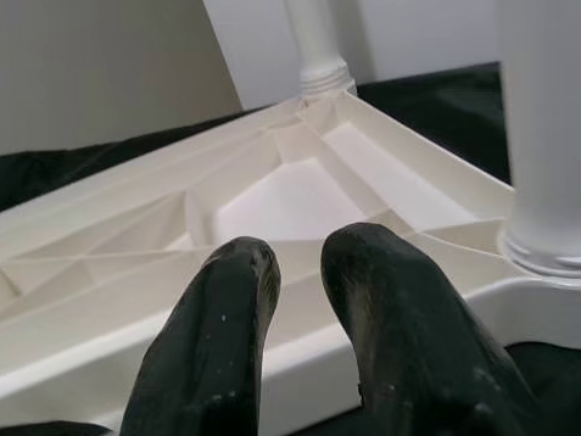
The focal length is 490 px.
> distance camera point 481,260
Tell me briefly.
Approximately 0.203 m.
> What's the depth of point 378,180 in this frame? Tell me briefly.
It's 0.351 m away.
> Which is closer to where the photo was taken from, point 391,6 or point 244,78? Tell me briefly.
Point 391,6.
